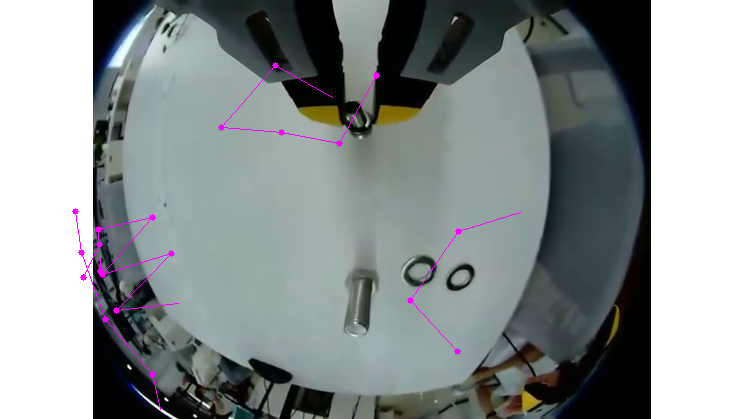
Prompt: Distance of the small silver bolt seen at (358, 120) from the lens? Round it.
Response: 12cm

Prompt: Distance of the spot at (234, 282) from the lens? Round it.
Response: 20cm

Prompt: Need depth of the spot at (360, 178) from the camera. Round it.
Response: 15cm

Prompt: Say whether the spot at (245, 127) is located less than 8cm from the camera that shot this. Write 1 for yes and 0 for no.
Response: 0

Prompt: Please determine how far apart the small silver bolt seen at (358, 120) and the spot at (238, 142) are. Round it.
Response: 13cm

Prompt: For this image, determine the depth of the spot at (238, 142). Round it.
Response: 15cm

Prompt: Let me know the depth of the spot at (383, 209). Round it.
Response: 16cm

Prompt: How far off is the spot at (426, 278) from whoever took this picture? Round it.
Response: 17cm

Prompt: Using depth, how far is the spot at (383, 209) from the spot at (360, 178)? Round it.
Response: 3cm

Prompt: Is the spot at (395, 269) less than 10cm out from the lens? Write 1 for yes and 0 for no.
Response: 0

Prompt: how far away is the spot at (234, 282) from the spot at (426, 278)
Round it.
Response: 25cm

